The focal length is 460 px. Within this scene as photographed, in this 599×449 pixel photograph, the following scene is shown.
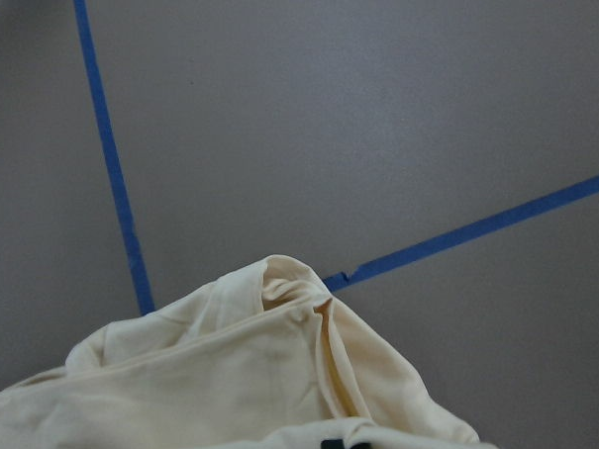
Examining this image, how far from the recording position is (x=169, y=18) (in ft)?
1.25

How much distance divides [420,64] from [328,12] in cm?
8.8

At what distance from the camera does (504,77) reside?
1.063 ft

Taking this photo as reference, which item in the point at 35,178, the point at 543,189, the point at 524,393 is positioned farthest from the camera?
the point at 35,178

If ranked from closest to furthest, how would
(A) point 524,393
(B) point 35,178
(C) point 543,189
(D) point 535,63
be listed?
(A) point 524,393 → (C) point 543,189 → (D) point 535,63 → (B) point 35,178

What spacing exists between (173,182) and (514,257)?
0.769ft

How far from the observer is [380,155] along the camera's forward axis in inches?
12.46

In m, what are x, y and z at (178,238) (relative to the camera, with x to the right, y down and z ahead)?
(-0.083, 0.010, 0.316)

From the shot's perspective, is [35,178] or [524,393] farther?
[35,178]

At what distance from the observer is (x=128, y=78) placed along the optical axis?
36.7 centimetres

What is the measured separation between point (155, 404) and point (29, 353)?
99mm

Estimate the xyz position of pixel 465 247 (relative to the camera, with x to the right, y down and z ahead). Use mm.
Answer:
(105, 15, 288)

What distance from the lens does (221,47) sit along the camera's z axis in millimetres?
365

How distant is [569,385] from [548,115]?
175 mm

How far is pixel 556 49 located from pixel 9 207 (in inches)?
16.40

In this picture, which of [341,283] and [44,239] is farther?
[44,239]

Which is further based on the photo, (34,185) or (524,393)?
(34,185)

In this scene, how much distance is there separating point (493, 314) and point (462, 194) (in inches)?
3.10

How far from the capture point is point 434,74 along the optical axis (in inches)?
13.07

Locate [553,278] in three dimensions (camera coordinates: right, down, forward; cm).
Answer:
(15.4, 3.3, 27.5)

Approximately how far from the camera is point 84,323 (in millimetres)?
305

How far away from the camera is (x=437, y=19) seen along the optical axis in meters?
0.35

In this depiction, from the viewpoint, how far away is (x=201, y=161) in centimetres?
33.3
